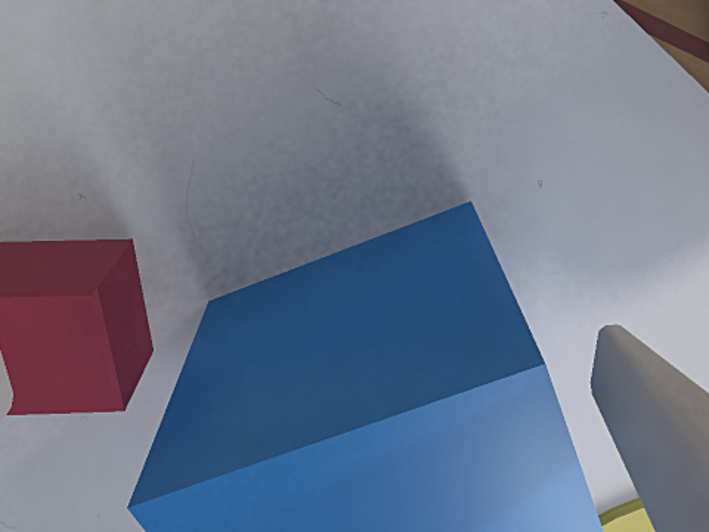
Question: Camera distance of pixel (61, 163)?
Answer: It's about 14.9 cm away.

Question: How far apart, point to point, are pixel (309, 254) and the block located at (368, 402)?
Answer: The distance is about 6.2 cm.

Question: 6 cm: is the block located at (368, 402) farther than that from the camera? Reply YES or NO.
Answer: YES

Question: Can you estimate how far pixel (133, 327) is from pixel (321, 55)?
Answer: Estimated: 7.4 cm.

